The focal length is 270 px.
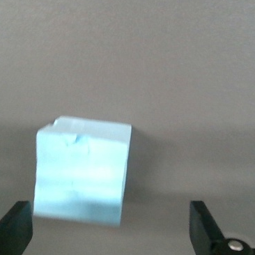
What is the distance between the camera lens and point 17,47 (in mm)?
217

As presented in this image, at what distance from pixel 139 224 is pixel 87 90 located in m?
0.130

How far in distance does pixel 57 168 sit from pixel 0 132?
0.275ft

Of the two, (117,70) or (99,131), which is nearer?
(99,131)

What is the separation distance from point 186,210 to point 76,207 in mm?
107

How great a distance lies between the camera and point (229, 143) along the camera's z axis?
23.2cm

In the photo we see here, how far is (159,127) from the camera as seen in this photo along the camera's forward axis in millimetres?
230

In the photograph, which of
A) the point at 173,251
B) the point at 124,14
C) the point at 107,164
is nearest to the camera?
the point at 107,164

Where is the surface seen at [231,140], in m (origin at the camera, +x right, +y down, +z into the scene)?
(0.089, 0.011, 0.231)

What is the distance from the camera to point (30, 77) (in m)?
0.222

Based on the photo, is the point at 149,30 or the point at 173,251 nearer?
the point at 149,30

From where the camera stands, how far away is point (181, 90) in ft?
0.730

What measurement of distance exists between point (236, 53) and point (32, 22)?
6.56 inches

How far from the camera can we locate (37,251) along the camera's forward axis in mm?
257

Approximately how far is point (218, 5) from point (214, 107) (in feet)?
0.267

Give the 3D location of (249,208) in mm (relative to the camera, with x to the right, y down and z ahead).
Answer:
(109, 72, 245)

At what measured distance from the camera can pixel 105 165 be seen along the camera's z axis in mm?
180

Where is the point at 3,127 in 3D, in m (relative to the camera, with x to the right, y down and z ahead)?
(-0.108, 0.000, 0.231)

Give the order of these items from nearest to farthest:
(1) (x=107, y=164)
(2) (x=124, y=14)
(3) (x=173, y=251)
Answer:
(1) (x=107, y=164), (2) (x=124, y=14), (3) (x=173, y=251)

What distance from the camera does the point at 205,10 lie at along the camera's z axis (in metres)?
0.209

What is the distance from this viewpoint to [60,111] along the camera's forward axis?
0.747 feet

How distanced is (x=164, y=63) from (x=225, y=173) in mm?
110
